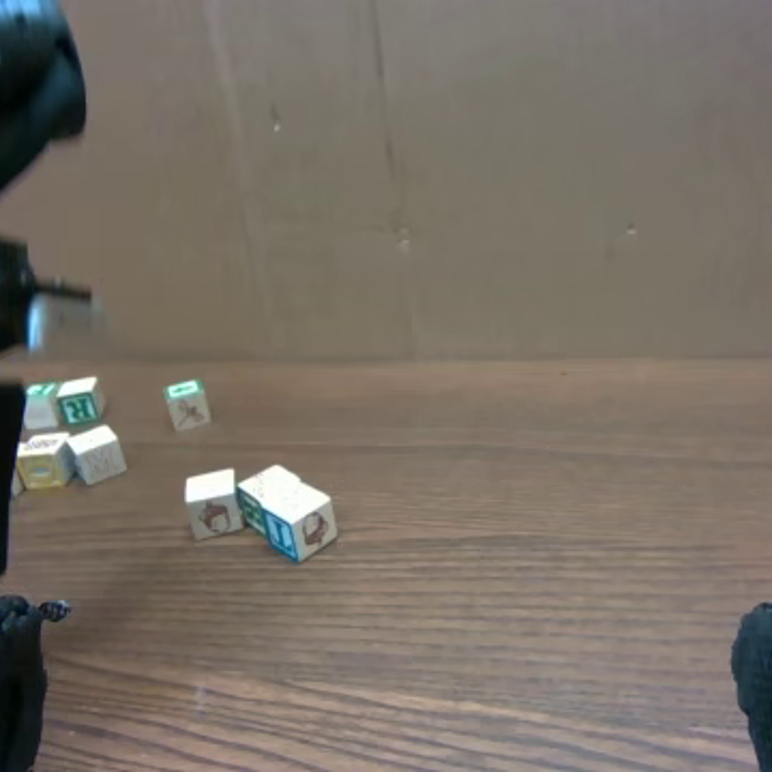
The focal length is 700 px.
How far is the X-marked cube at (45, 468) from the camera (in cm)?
52.2
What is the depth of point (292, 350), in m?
0.69
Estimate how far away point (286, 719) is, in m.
0.31
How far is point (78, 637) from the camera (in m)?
0.37
